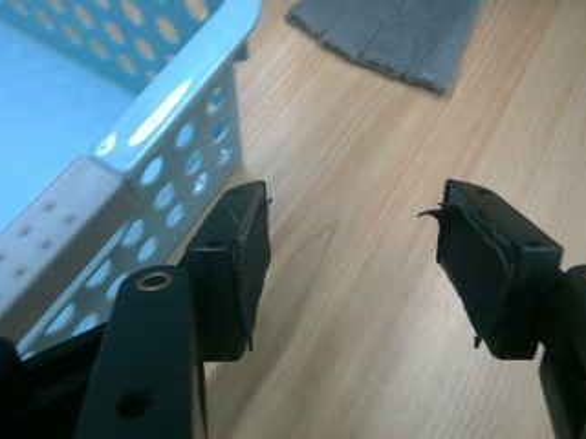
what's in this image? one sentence A black two-jaw gripper is over a light wood-grain surface, with a light blue perforated plastic basket on the left and a grey ribbed knit item at the top.
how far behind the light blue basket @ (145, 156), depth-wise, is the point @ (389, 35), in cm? 11.9 cm behind.
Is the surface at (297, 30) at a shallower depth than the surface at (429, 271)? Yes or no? no
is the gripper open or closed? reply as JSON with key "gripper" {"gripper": "open"}
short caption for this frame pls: Gripper beside a blue basket
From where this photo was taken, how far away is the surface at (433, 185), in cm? It's about 17.7 cm away.
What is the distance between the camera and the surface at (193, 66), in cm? That's 9.5 cm.
